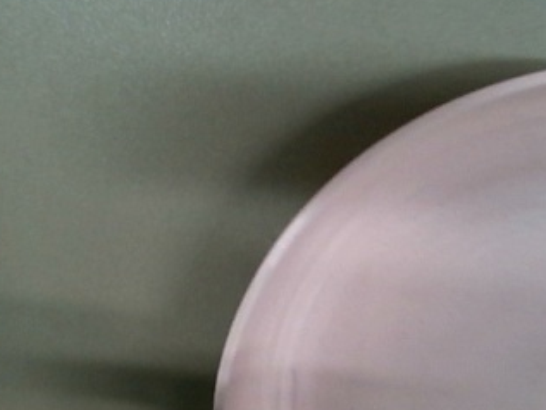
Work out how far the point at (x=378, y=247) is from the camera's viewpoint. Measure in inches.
Around 7.8 in

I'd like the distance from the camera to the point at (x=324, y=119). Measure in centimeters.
Around 19.1 cm

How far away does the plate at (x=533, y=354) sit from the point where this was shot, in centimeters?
Around 20.8 cm

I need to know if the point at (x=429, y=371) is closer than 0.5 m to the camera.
Yes

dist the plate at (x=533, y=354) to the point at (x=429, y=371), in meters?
Around 0.032 m

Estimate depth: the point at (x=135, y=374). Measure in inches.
Around 8.2 in

